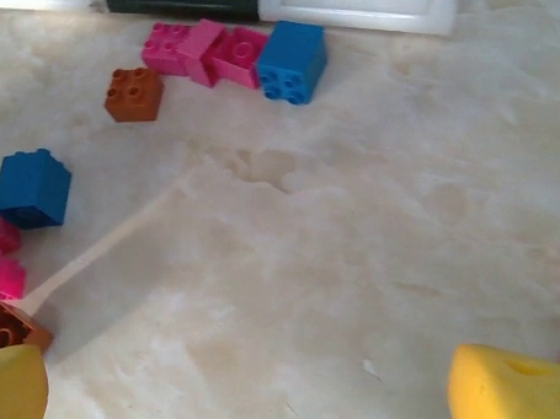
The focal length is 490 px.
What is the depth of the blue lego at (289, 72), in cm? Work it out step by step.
Physical size ~ 4.8 cm
Edges: (283, 100), (300, 24)
Size in the image = sqrt((300 - 283)**2 + (100 - 24)**2) = 78 px
Distance from the camera = focal length * physical size / size in the image = 490 * 4.8 / 78 = 30.2 cm
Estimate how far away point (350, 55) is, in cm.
32.5
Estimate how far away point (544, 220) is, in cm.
24.8
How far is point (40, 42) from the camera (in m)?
0.405
